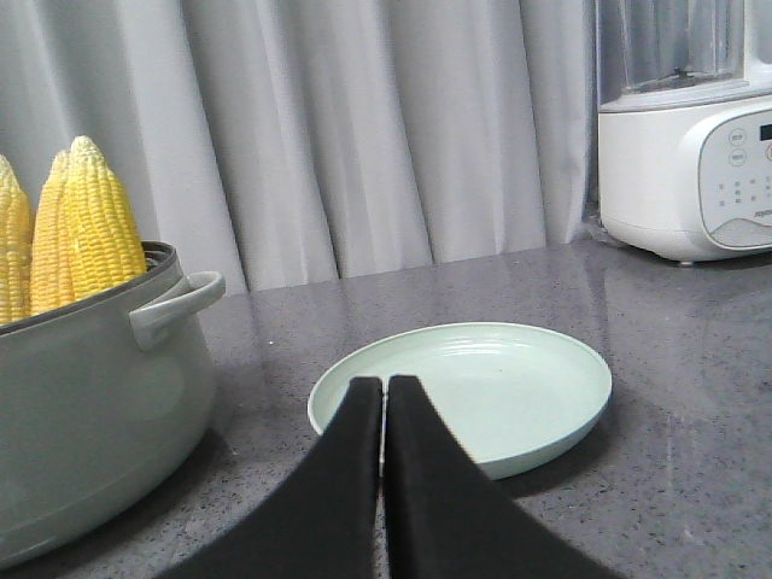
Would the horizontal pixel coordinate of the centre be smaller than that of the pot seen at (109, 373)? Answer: no
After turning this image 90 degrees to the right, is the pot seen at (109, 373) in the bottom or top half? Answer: top
